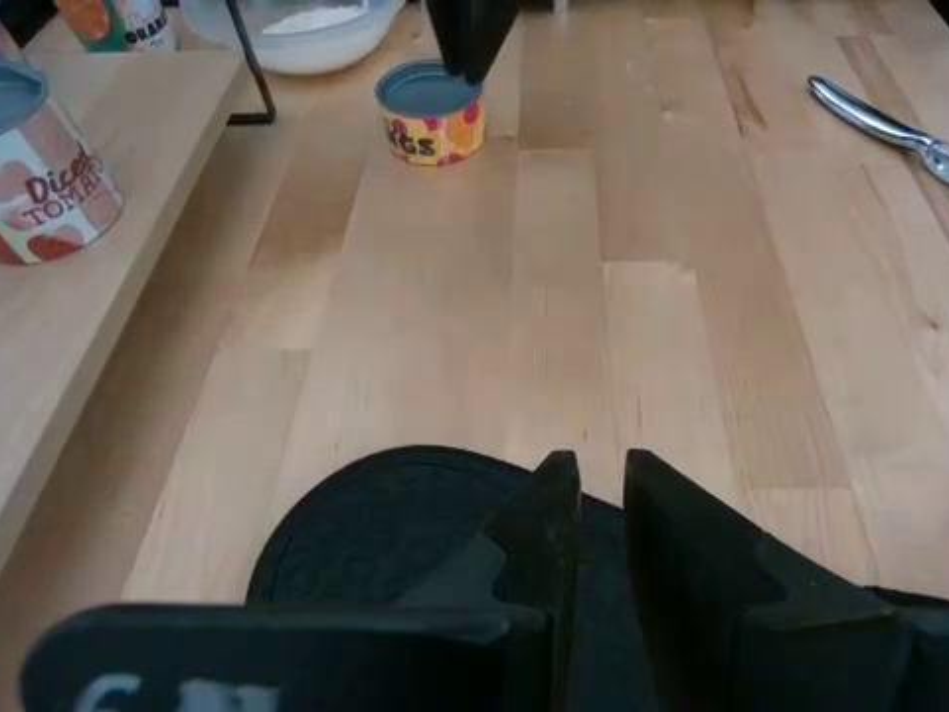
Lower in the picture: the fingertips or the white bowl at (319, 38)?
In the picture, the fingertips appear lower than the white bowl at (319, 38).
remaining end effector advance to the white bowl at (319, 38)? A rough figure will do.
The white bowl at (319, 38) is 15 in ahead.
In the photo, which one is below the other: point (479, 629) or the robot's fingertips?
In the photo, point (479, 629) is below the robot's fingertips.
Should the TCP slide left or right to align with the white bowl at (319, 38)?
Hmm, left.
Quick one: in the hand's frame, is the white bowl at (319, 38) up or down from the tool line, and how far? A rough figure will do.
Shift 4 in up.
